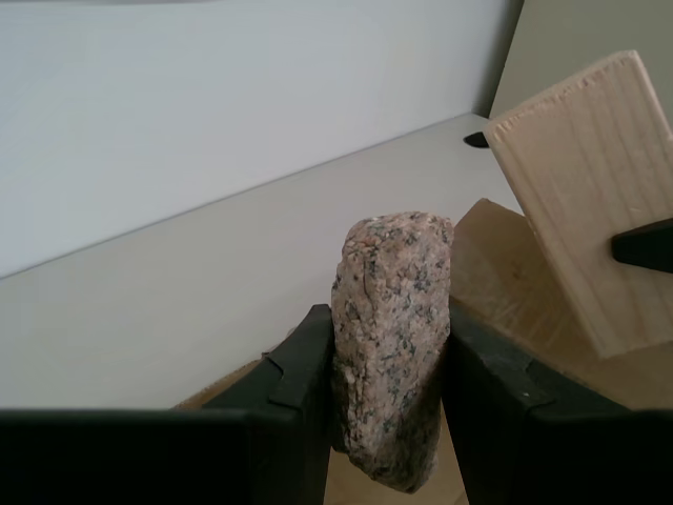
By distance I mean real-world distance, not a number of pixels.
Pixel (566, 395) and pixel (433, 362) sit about 2.9 cm from each other.
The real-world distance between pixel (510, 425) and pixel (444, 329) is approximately 2.7 cm.
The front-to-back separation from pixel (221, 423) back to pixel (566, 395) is 2.7 cm.
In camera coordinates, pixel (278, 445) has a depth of 4.8 cm.
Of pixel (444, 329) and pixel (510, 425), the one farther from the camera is pixel (444, 329).
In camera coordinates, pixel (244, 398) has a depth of 6.1 cm.
